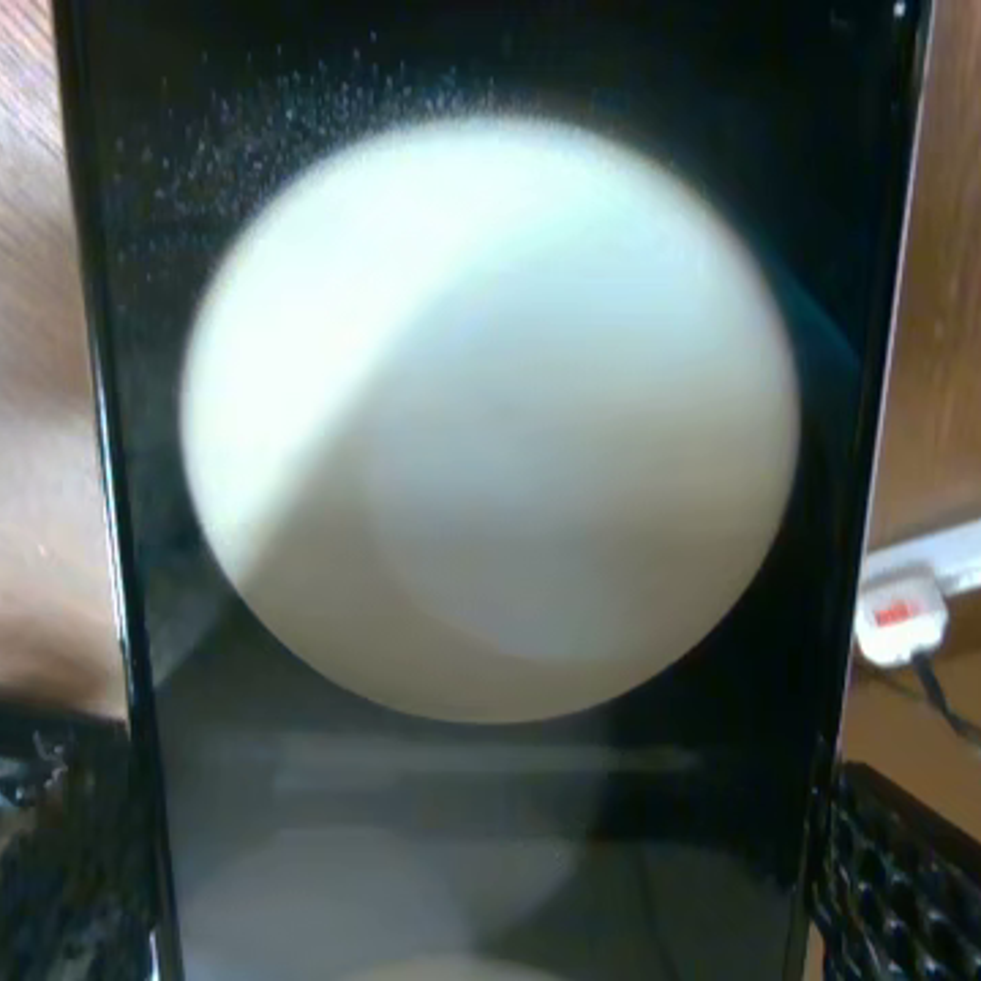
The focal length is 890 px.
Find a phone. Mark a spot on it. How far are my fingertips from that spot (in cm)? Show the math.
Where the fingertips would meet: pixel (491, 805), depth ≈ 9.5 cm
Phone: pixel (393, 843), depth ≈ 9.5 cm
Forward = object depth - fingertip depth = 9.5 - 9.5 = 0.0 cm
Right of the fingertips ≈ -1.0 cm
Down from the fingertips ≈ 0.4 cm
Straight-line distance = √(forward² + right² + down²) = √(0.0² + (-1.0)² + 0.4²) = 1.1 cm
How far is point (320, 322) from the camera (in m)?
0.078
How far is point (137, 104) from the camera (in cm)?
7.4
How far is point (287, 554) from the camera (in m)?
0.084
